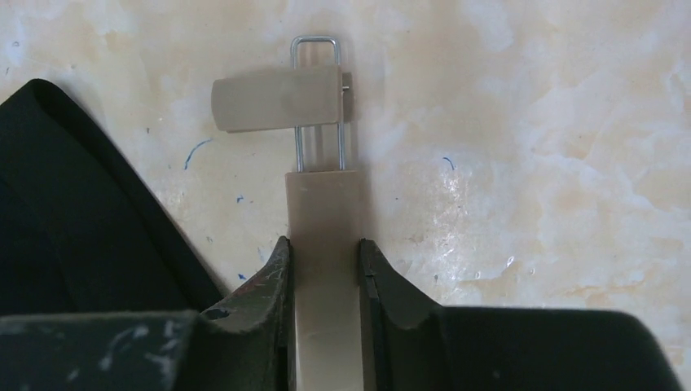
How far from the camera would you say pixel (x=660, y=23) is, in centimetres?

Looks like 13 centimetres.

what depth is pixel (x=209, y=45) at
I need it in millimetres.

Roughly 145 millimetres from the viewpoint.

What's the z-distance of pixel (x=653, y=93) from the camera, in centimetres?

Depth: 14 centimetres.

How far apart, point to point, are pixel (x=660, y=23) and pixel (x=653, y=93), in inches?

Around 1 inch.

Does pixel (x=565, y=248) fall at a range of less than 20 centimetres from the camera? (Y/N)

Y

